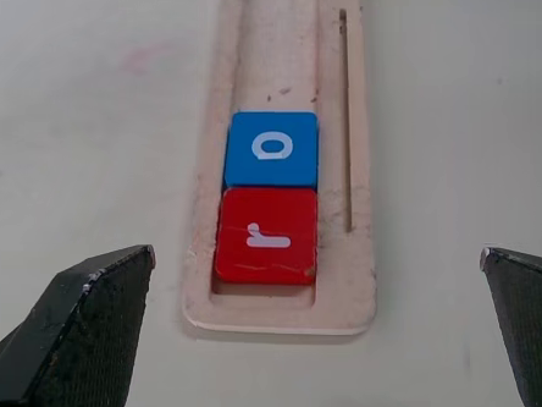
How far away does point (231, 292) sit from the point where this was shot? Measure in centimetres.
15.2 cm.
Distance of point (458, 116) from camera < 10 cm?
No.
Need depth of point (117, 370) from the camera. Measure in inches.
3.1 in.
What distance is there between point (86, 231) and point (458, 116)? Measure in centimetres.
14.4 cm.
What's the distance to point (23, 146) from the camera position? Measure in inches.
7.3 in.
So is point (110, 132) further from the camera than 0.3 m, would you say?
No.
